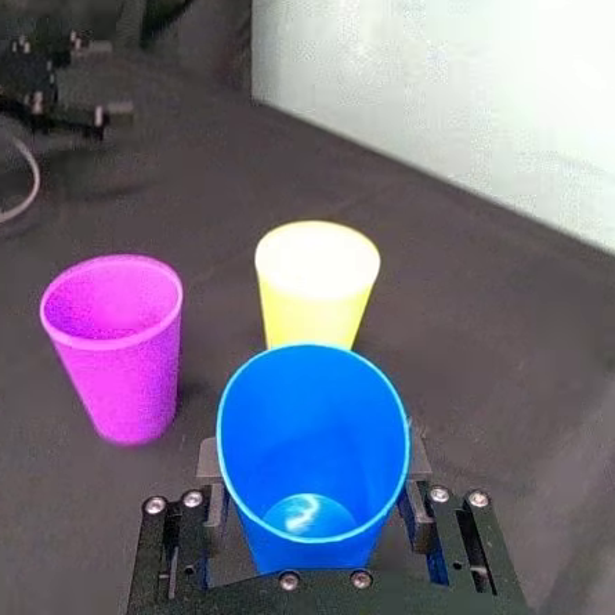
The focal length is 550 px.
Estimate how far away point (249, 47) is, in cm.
92.6
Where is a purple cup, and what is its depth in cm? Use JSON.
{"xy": [112, 310], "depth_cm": 28.6}
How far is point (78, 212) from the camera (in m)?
0.463
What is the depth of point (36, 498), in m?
0.258
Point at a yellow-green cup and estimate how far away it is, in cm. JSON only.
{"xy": [315, 266], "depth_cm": 28.4}
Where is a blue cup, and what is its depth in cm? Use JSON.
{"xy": [313, 427], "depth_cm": 19.3}
